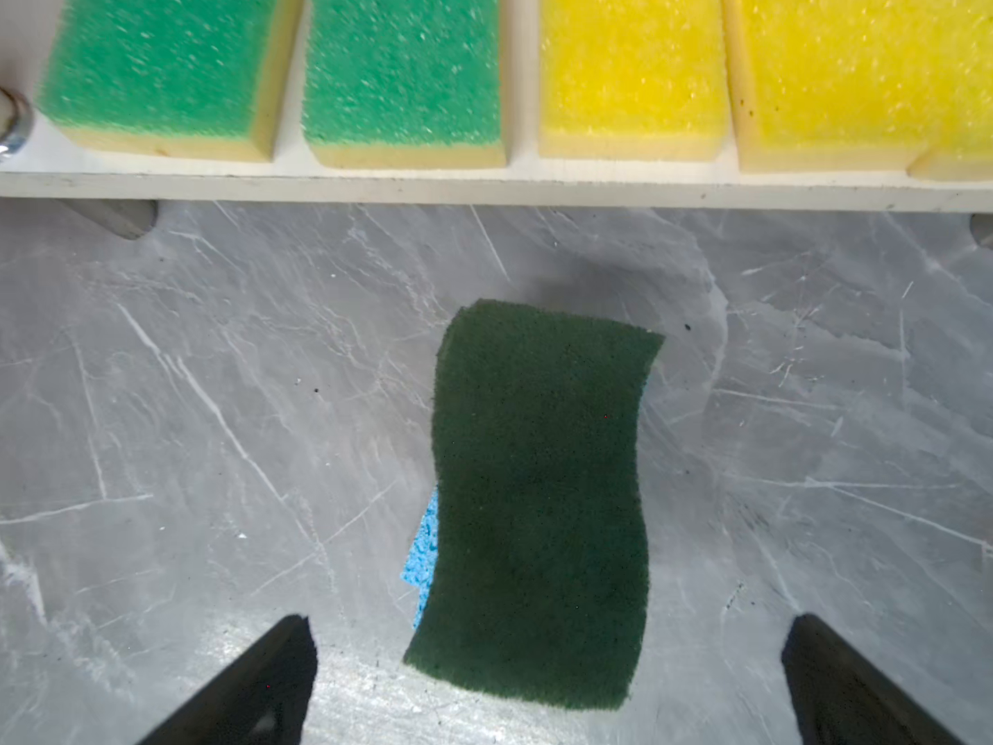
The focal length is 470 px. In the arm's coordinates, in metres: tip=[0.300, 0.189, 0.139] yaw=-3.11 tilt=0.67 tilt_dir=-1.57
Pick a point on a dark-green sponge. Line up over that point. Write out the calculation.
Dark-green sponge: pixel (531, 627)
Going straight down, the gripper lands at: (546, 585)
Offset right in the picture ≈ -0.004 m
Offset up in the picture ≈ -0.011 m
Picture right, in the arm's axes = (cos(yaw), sin(yaw)) = (cos(-3.11), sin(-3.11)) = (-1.000, -0.032)
Picture up, in the arm's axes = (-sin(yaw), cos(yaw)) = (0.032, -1.000)
Move = offset right * picture right + offset up * picture up = -0.004 * (-1.000, -0.032) + (-0.011) * (0.032, -1.000) = (0.004, 0.011) m
New position = tip + move = (0.300, 0.189) + (0.004, 0.011) = (0.304, 0.200) m
Length of the move = sqrt(0.004^2 + 0.011^2) = 0.012 m
Lined up before the move (within 0.02 m)? 0.012 < 0.02, so yes
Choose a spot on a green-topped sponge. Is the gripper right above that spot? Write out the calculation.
Green-topped sponge: pixel (402, 98)
Going straight down, the gripper lands at: (546, 585)
Offset right in the picture ≈ -0.051 m
Offset up in the picture ≈ 0.152 m
Picture right, in the arm's axes = (cos(yaw), sin(yaw)) = (cos(-3.11), sin(-3.11)) = (-1.000, -0.032)
Picture up, in the arm's axes = (-sin(yaw), cos(yaw)) = (0.032, -1.000)
Move = offset right * picture right + offset up * picture up = -0.051 * (-1.000, -0.032) + 0.152 * (0.032, -1.000) = (0.056, -0.150) m
New position = tip + move = (0.300, 0.189) + (0.056, -0.150) = (0.356, 0.039) m
Length of the move = sqrt(0.056^2 + (-0.150)^2) = 0.160 m
Lined up (within 0.02 m)? 0.160 >= 0.02, so no
